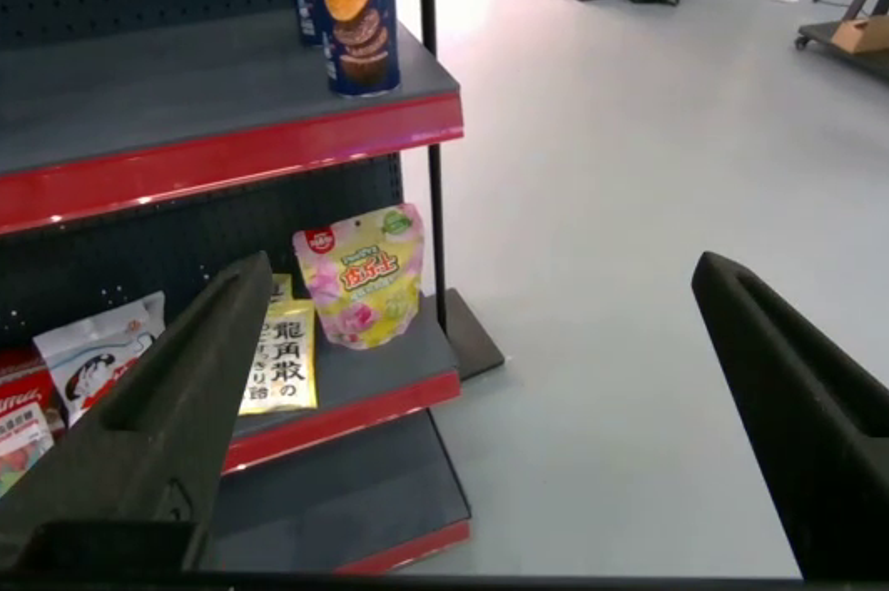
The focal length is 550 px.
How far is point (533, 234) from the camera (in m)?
1.777
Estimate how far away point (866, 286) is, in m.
1.658
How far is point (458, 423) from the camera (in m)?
1.296
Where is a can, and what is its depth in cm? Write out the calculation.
Location: (360, 22)
Endpoints: (323, 44), (396, 40)
Apparent size = sqrt((396 - 323)**2 + (44 - 40)**2) = 73 px
Actual size ~ 6.1 cm
Distance = focal length * actual size / apparent size = 550 * 6.1 / 73 = 46.0 cm
